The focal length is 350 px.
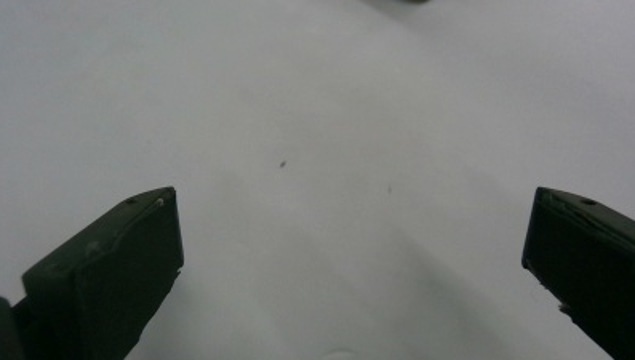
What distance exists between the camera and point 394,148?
0.148m

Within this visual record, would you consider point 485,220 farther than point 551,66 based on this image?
No

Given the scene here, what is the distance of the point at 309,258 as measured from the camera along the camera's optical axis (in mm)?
125

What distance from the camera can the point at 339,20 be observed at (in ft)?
0.606

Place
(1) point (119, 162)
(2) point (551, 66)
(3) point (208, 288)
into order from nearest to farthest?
(3) point (208, 288)
(1) point (119, 162)
(2) point (551, 66)

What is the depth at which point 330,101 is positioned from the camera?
0.159 metres

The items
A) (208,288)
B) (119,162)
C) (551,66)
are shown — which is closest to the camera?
(208,288)

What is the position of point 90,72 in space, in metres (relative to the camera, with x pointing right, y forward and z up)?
(-0.106, 0.161, 0.050)

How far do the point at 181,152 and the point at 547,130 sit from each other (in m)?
0.162

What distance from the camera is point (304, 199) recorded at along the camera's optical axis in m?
0.136

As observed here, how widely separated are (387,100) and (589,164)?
0.300 ft

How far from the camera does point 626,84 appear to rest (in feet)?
0.564

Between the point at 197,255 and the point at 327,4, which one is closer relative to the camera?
the point at 197,255

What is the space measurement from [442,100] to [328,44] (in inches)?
2.49

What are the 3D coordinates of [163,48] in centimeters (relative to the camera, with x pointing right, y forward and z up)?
(-7.5, 17.0, 6.4)

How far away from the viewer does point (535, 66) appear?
0.175m

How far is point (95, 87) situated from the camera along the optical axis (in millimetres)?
157

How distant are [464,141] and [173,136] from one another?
0.126 meters

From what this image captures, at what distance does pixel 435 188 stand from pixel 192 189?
9.7 centimetres

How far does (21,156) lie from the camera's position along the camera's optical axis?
0.457ft

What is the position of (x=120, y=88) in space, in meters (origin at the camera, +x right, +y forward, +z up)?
(-0.089, 0.157, 0.041)

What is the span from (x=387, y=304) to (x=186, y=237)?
7.6 cm

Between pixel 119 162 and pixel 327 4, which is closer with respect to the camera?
pixel 119 162
